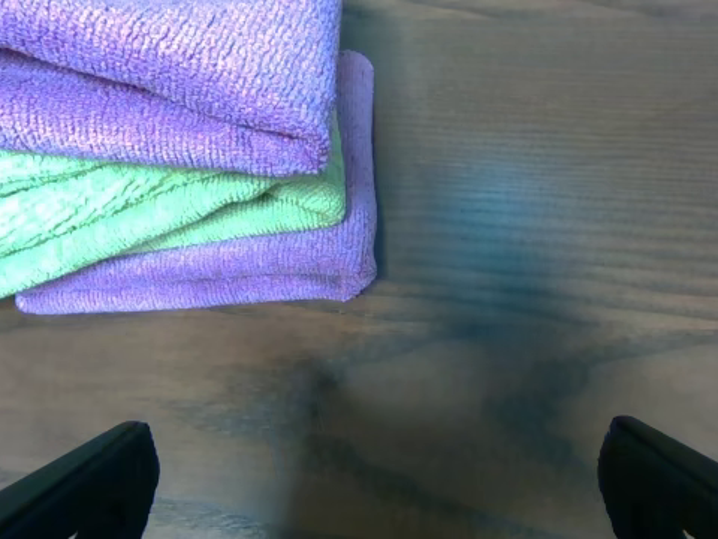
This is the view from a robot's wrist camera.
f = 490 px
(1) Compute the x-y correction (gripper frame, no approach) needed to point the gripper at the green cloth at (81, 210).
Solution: Left: 9.0 cm and up: 2.2 cm
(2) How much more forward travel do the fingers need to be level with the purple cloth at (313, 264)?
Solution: 8.9 cm
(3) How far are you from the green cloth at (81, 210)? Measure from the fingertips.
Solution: 11.8 cm
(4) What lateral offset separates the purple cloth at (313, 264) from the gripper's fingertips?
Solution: Left: 2.0 cm
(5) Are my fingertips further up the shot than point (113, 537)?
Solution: Yes
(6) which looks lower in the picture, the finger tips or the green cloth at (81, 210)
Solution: The finger tips
